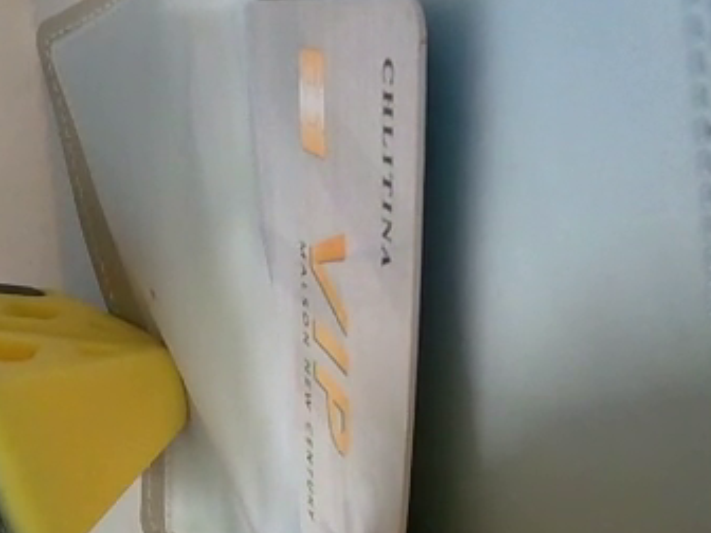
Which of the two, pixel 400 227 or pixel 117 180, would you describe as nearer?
pixel 400 227

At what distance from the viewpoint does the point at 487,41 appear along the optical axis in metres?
0.076

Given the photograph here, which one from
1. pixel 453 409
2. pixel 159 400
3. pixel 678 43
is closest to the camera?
pixel 678 43

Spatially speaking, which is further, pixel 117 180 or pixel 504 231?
pixel 117 180

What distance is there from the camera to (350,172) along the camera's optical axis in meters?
0.086

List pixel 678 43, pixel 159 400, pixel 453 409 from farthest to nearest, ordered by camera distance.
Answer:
pixel 159 400
pixel 453 409
pixel 678 43

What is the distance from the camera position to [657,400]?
0.221 ft

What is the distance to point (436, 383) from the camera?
8.7 cm

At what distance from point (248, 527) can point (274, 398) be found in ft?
0.096

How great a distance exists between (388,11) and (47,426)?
0.290ft

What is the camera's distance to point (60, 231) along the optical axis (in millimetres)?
213

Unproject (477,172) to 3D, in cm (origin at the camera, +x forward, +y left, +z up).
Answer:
(7.9, -1.2, 0.9)

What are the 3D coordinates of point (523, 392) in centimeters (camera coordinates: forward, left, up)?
(7.7, -1.6, -1.2)

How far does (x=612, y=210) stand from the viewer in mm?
68

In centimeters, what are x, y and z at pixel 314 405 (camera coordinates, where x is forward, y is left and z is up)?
(10.1, 0.5, -1.7)

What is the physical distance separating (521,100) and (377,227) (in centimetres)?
1.9

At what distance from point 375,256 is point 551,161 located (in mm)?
21

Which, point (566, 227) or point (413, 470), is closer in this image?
point (566, 227)

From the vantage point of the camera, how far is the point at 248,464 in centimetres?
12.7

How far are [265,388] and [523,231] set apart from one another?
5.3cm

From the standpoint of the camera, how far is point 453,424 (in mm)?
86

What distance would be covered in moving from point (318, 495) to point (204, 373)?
0.131ft

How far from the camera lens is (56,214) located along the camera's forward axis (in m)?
0.215
